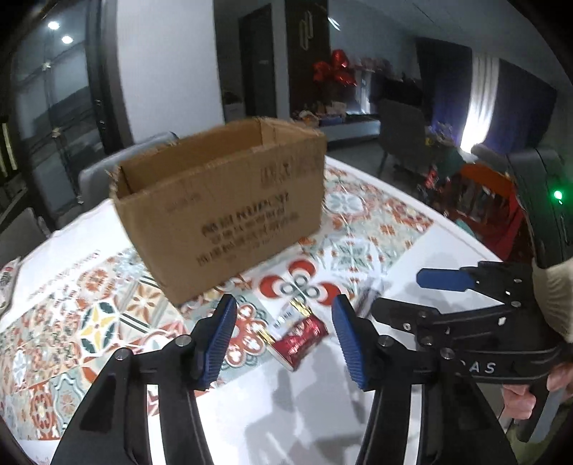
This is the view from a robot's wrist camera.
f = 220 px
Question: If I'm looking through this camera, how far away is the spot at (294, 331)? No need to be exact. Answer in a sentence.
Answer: The depth of the spot at (294, 331) is 8 inches.

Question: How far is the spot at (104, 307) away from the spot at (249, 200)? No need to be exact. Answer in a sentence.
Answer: The straight-line distance between the spot at (104, 307) and the spot at (249, 200) is 11 inches.

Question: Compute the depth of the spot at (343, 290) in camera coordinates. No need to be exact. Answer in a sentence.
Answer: The depth of the spot at (343, 290) is 10 inches.

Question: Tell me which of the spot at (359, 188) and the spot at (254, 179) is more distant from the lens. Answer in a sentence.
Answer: Between the spot at (254, 179) and the spot at (359, 188), the one that lies farther from the camera is the spot at (359, 188).

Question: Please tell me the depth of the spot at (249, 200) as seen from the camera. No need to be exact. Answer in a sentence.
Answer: The camera is separated from the spot at (249, 200) by 9 inches.

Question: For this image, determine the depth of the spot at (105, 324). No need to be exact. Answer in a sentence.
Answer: The z-distance from the camera to the spot at (105, 324) is 8 inches.

